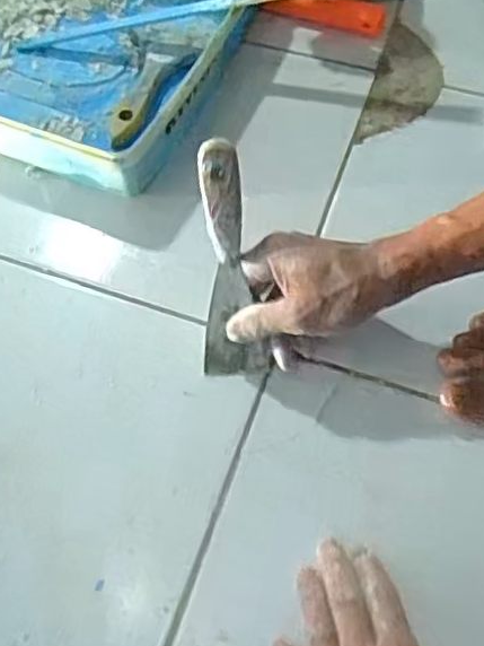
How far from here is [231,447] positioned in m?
0.501

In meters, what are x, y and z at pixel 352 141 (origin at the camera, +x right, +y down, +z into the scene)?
(0.098, -0.162, 0.610)

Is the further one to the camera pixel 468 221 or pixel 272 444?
pixel 272 444

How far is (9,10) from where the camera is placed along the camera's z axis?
0.688 meters

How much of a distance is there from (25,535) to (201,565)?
120 mm

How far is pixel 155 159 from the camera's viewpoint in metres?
0.581

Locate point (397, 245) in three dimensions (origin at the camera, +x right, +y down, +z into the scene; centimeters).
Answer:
(9.9, -5.0, 44.5)

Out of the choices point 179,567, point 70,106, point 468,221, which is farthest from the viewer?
point 70,106

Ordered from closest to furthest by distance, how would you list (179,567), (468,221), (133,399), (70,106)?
(468,221), (179,567), (133,399), (70,106)

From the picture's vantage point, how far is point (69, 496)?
1.608 ft

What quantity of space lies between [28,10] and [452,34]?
430mm

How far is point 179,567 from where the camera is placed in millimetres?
470

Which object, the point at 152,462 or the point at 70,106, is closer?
the point at 152,462

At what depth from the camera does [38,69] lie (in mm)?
659

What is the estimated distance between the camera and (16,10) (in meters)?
0.686

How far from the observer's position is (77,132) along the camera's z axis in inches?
24.35

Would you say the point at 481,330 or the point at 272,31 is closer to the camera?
the point at 481,330

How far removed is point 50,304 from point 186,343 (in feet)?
0.383

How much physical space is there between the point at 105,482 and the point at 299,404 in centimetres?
14.8

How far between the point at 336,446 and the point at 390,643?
14.5 centimetres

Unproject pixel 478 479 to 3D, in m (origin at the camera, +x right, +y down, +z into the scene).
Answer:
(0.164, 0.107, 0.502)

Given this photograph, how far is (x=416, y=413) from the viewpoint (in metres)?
0.511

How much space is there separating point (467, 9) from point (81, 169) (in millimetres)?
418
